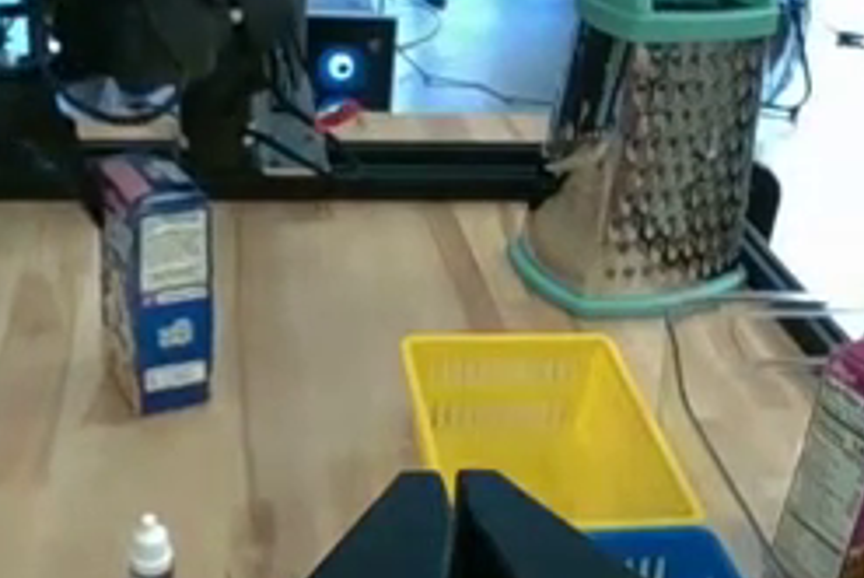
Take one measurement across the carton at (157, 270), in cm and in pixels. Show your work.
Actual size ≈ 13.6 cm
Edge pixels: (151, 157), (165, 412)
Apparent size = sqrt((165 - 151)^2 + (412 - 157)^2) = 255 px
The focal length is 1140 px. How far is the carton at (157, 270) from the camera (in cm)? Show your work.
Distance from the camera = focal length * actual size / apparent size = 1140 * 13.6 / 255 = 60.8 cm
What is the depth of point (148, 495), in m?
0.56
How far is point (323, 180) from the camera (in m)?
0.85
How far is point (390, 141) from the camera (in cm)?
91.5
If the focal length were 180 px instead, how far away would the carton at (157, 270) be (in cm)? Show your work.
Distance from the camera = focal length * actual size / apparent size = 180 * 13.6 / 255 = 9.6 cm
